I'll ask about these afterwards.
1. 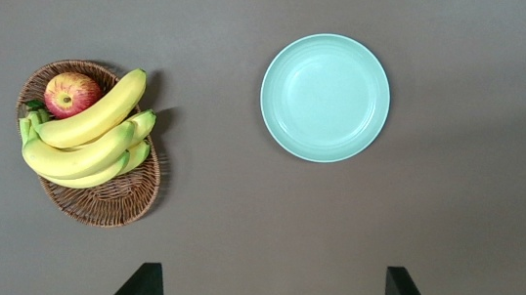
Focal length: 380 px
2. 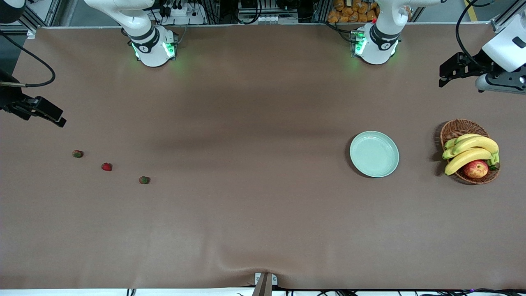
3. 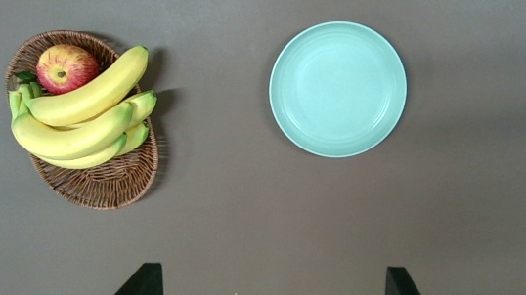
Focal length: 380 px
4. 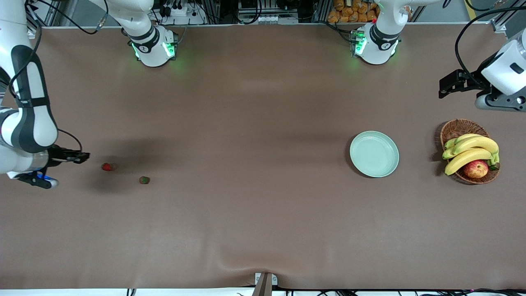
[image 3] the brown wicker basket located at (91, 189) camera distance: 61.9 cm
